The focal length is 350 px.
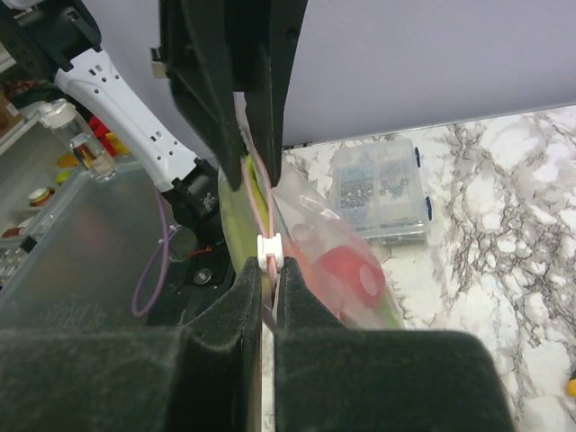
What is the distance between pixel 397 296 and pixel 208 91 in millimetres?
365

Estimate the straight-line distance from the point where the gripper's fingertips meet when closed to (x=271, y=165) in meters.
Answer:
0.068

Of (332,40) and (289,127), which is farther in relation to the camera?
(289,127)

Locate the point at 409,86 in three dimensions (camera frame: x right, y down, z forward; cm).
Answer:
(23.0, -25.2, 67.7)

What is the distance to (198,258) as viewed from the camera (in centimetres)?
59.6

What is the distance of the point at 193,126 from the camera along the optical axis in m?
0.210

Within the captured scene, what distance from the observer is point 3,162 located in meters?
2.148

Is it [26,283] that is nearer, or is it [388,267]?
[388,267]

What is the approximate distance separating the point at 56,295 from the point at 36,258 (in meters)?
0.156

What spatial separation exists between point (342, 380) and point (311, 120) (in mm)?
760

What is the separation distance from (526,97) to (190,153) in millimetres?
627

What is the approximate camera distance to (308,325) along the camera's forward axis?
7.8 centimetres

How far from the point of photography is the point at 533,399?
1.118 feet

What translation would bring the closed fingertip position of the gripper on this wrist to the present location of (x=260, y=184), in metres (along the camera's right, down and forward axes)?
(-0.010, -0.037, 0.036)

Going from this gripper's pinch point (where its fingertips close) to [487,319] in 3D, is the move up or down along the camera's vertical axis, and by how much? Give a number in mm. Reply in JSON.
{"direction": "down", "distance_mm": 97}

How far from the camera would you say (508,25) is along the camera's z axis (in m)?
0.582

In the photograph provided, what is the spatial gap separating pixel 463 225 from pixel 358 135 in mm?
326

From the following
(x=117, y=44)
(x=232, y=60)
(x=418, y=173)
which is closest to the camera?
(x=232, y=60)

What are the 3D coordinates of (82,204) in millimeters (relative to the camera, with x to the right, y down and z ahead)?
(-498, -32, 839)

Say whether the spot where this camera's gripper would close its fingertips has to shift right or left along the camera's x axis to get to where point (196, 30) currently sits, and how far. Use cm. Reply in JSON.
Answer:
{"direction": "left", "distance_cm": 3.7}

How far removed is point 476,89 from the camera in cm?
66.4

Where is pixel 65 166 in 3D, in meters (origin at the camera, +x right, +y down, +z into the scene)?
(-1.595, -0.367, 2.478)

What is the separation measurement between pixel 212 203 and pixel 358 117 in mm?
379

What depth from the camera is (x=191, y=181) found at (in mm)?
512

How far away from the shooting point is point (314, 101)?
0.724m

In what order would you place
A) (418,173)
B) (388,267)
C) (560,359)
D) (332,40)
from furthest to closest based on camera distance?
(332,40)
(418,173)
(388,267)
(560,359)

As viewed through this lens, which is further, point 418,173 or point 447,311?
point 418,173
